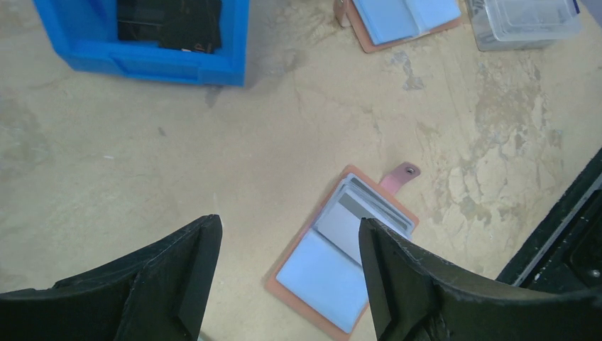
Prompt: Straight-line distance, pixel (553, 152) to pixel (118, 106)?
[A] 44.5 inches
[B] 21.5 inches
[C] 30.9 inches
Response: [B]

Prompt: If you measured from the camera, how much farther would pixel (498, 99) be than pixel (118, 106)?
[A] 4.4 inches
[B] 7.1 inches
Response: [A]

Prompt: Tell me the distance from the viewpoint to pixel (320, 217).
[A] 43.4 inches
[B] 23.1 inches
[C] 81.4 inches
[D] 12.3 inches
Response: [D]

